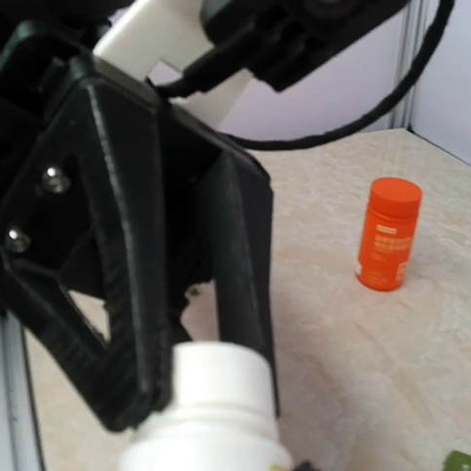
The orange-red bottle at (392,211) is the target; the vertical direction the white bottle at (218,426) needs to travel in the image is up.
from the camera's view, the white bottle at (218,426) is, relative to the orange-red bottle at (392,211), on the left.
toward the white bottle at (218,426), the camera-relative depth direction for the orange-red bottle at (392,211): closer
